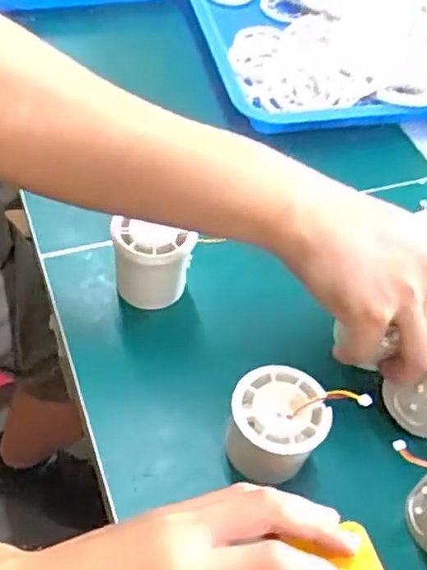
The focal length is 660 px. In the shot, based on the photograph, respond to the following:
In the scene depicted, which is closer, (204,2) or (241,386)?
(241,386)

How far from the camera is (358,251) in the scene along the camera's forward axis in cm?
38.2

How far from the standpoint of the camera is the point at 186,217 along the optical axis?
38.4cm

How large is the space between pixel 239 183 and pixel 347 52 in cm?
36.5

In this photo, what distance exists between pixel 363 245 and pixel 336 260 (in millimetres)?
17

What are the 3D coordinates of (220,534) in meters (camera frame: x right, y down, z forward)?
(0.003, 0.113, 0.290)

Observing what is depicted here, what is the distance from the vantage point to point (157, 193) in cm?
37.2

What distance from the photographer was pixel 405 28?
28.10 inches

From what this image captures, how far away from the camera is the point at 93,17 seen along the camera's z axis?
2.376 ft

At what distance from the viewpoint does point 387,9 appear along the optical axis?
0.708 m

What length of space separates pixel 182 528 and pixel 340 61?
1.660 feet

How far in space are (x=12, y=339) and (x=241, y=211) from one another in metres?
0.477

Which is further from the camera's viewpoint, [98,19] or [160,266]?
[98,19]

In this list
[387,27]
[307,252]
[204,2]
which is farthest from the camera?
[204,2]

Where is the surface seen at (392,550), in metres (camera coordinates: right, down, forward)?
(0.106, 0.158, 0.389)

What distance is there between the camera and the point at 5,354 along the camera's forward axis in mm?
751

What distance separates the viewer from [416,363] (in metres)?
0.385

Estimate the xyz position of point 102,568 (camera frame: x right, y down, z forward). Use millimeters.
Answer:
(-49, 127, 280)

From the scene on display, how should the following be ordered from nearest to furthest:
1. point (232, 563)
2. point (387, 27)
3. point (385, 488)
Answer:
point (232, 563), point (385, 488), point (387, 27)

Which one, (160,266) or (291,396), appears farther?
(160,266)

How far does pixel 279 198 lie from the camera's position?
1.204 ft

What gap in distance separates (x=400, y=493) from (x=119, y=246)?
0.239 meters
